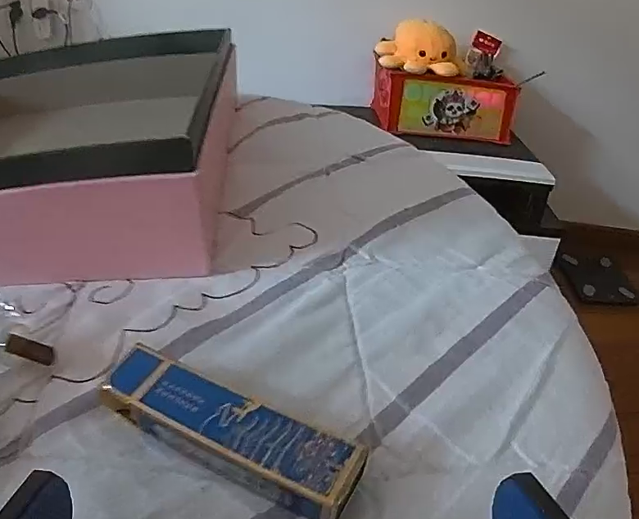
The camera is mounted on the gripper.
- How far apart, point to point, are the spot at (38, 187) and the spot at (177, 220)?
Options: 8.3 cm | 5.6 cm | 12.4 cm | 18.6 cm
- 5.6 cm
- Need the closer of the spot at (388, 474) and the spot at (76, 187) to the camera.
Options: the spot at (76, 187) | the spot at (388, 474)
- the spot at (388, 474)
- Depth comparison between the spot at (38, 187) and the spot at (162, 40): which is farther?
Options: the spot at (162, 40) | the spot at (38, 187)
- the spot at (162, 40)
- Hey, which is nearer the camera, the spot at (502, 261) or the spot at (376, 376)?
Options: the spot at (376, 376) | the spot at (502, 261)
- the spot at (376, 376)
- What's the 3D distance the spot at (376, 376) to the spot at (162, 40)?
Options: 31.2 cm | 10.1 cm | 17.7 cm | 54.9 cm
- 31.2 cm
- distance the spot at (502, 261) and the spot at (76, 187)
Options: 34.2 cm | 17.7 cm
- 17.7 cm
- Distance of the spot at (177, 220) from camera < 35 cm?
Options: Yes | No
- Yes
